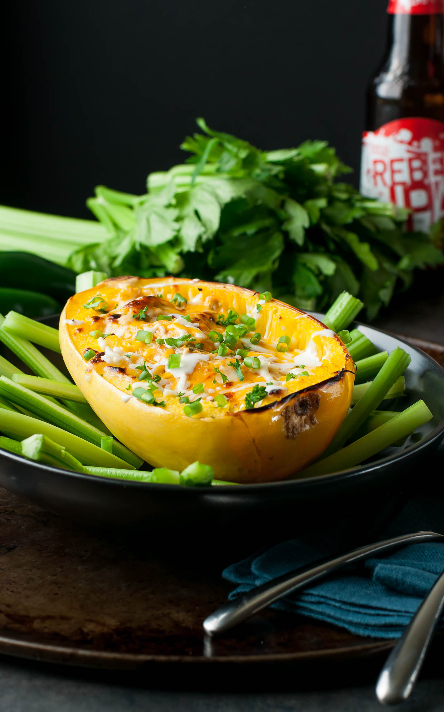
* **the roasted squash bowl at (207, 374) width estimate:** 104 mm
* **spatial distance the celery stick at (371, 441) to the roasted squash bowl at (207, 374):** 103 mm
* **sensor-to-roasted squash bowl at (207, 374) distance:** 619 mm
